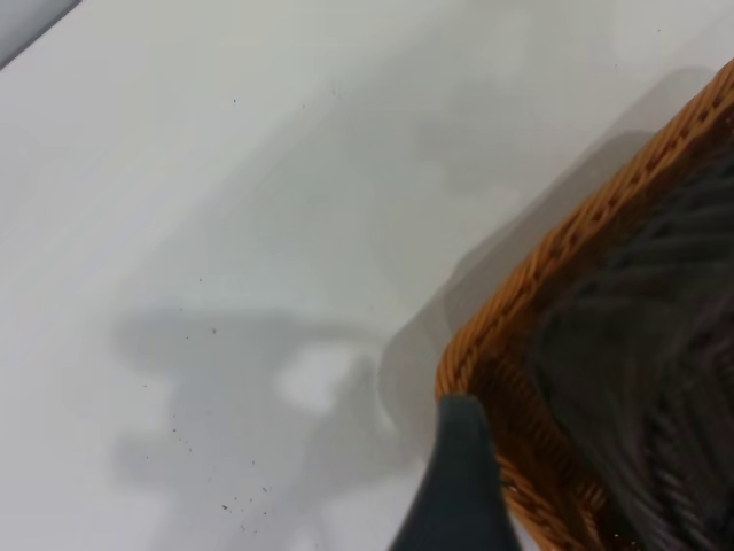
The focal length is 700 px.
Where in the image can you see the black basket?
(642, 378)

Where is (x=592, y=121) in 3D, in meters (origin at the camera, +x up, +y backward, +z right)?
(0.100, -0.434, 0.133)

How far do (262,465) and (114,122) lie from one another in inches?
8.16

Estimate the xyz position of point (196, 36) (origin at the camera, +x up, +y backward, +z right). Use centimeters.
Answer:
(14.3, -40.8, -10.3)

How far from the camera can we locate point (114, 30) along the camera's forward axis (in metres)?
0.401

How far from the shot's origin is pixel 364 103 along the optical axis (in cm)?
41.9

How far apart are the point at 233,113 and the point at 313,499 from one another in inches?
8.80

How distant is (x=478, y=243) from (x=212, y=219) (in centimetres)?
15.6

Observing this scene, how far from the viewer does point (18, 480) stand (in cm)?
36.5

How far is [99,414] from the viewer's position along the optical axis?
375 mm

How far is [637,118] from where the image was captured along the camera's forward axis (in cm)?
43.8

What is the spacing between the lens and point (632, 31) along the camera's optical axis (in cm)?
43.8

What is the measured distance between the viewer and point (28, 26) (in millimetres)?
404

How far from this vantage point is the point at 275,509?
38.4cm

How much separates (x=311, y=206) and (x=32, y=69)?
6.67 inches
